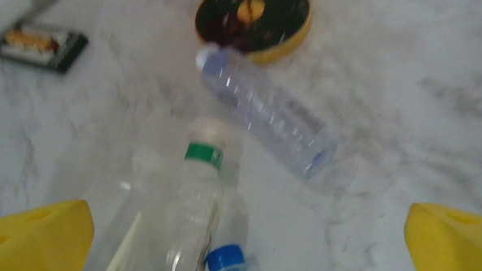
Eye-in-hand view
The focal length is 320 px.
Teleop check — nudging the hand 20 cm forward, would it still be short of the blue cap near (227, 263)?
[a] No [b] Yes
a
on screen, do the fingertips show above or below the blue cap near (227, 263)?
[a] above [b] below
a
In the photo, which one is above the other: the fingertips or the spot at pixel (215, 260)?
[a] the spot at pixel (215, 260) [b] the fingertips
b
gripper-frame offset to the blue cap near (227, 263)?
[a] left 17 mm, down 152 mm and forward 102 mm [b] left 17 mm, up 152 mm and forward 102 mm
a
